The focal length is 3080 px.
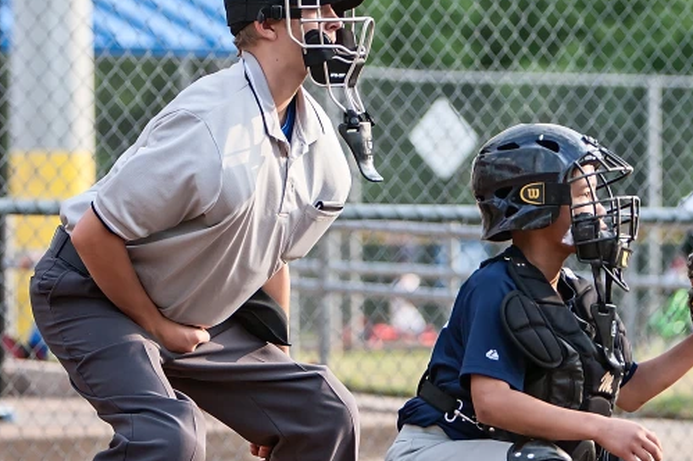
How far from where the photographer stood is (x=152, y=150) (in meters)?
6.97

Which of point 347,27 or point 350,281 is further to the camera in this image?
point 350,281

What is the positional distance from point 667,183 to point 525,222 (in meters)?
29.1

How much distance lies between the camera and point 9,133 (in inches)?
731

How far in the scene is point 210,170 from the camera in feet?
22.9

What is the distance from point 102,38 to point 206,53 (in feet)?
2.96

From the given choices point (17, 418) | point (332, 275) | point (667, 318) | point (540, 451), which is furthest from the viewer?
point (332, 275)

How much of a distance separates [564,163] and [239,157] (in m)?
0.79

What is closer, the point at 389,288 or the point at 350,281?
the point at 389,288

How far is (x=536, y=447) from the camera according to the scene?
23.2ft

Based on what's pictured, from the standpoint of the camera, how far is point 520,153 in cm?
737

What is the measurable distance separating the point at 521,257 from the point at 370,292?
1162 centimetres

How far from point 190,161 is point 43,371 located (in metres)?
11.4

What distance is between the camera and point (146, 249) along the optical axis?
7.30 m

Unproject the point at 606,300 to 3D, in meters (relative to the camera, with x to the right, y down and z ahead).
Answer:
(0.62, 0.17, 7.33)

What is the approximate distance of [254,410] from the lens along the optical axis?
787 cm

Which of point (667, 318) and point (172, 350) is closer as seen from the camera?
point (172, 350)

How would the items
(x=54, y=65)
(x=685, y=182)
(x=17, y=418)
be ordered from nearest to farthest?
(x=17, y=418)
(x=54, y=65)
(x=685, y=182)

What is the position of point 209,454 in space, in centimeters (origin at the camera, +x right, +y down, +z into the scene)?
(-65, 106, 1457)

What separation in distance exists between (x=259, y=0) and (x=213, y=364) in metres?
0.95

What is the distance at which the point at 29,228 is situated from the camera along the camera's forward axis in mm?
21925

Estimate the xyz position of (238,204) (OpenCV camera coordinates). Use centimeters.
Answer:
(-25, -6, 709)

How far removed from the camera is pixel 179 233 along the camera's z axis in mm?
7241
